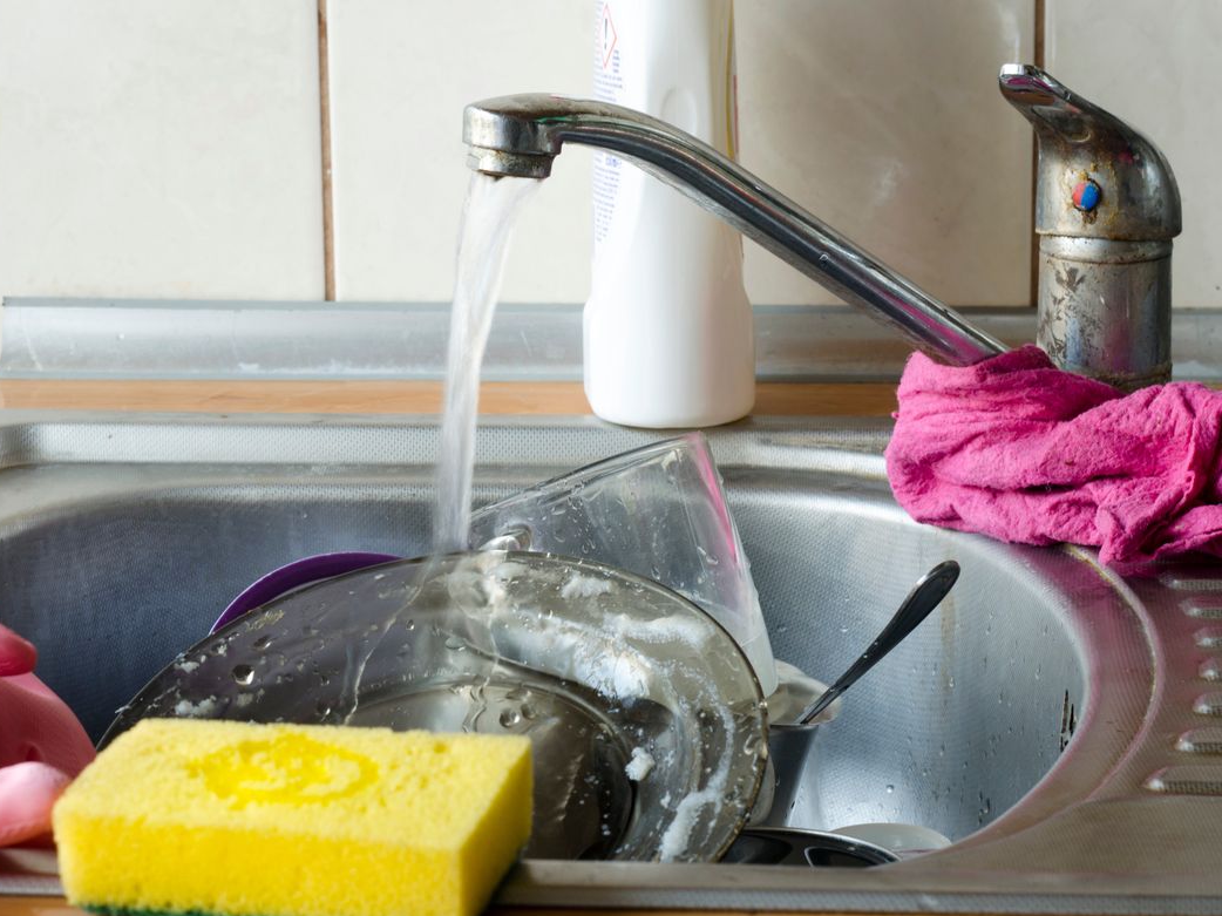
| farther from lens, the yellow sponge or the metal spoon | The metal spoon. |
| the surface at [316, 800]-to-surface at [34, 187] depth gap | 37 cm. |
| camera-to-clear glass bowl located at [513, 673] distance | 73 cm. |
